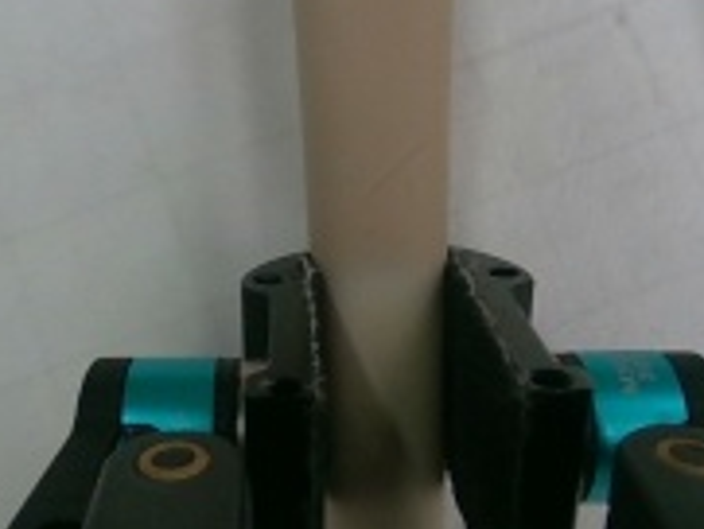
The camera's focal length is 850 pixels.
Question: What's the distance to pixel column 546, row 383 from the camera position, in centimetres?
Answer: about 7.3 centimetres

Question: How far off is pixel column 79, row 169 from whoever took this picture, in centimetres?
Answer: about 11.9 centimetres

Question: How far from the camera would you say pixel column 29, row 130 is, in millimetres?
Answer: about 120 millimetres

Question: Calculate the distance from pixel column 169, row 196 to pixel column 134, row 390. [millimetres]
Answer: about 52 millimetres

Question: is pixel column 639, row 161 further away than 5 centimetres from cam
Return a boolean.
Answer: true

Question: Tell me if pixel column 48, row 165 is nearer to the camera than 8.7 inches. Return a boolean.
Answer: true

